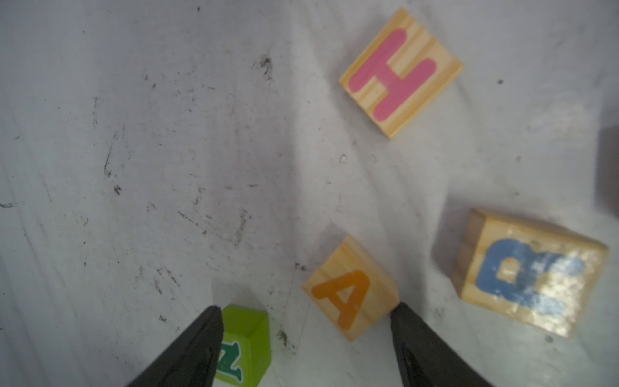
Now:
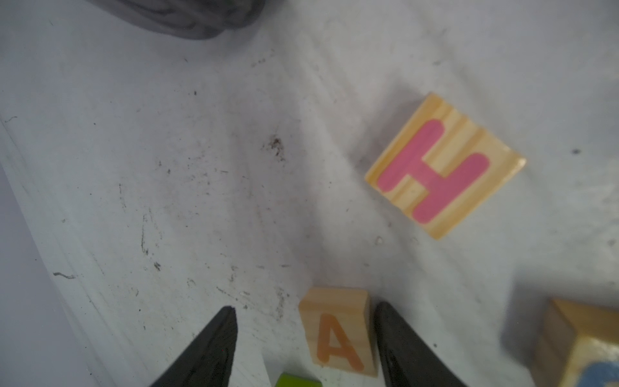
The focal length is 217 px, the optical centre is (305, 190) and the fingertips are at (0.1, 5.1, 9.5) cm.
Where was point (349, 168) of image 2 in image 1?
[328, 89]
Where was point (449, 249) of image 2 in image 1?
[399, 165]
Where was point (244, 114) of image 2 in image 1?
[241, 33]
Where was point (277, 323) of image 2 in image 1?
[234, 248]
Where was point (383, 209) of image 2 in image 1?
[350, 127]
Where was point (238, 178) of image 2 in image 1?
[224, 95]
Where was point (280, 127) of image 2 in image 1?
[272, 47]
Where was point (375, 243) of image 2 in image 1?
[339, 161]
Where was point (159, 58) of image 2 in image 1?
out of view
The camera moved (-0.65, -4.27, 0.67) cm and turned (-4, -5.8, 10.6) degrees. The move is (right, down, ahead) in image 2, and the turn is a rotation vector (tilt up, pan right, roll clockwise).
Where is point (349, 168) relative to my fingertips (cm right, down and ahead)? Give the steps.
Match in image 1: (328, 89)
Lens distortion: small
With the camera's turn undone = (328, 89) rotated by (4, 5.8, -10.6) degrees = (330, 64)
Shift in y = 64 − 168 = -104 px
Pixels from centre = 64 − 190 = -126 px
Depth = (focal length × move down − pixels from centre × move ahead) / shift = (217 × (-4.27) − (-126) × 0.67) / (-104) = (-926.59 − (-84.42)) / (-104) = -842.17 / (-104) = 8.1 cm
Right of the camera = (x − centre x) × depth / focal length = (349 − 305) × 8.1 / 217 = 1.6 cm
Down from the camera = (y − centre y) × depth / focal length = (168 − 190) × 8.1 / 217 = -0.8 cm
From the fingertips = (right, down, depth) − fingertips = (1.6, -0.8, 8.1) − (0.1, 5.1, 9.5) = (1.5, -5.9, -1.4) cm
Between the fingers? no
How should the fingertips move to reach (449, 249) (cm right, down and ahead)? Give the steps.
Match in image 1: (399, 165)
Lens distortion: small
With the camera's turn undone = (399, 165) rotated by (4, 5.8, -10.6) degrees = (420, 128)
Shift in y = 128 − 249 = -121 px
Pixels from centre = 128 − 190 = -62 px
Depth = (focal length × move down − pixels from centre × move ahead) / shift = (217 × (-4.27) − (-62) × 0.67) / (-121) = (-926.59 − (-41.54)) / (-121) = -885.05 / (-121) = 7.3 cm
Right of the camera = (x − centre x) × depth / focal length = (449 − 305) × 7.3 / 217 = 4.8 cm
Down from the camera = (y − centre y) × depth / focal length = (249 − 190) × 7.3 / 217 = 2.0 cm
From the fingertips = (right, down, depth) − fingertips = (4.8, 2.0, 7.3) − (0.1, 5.1, 9.5) = (4.7, -3.1, -2.2) cm
Between the fingers? no
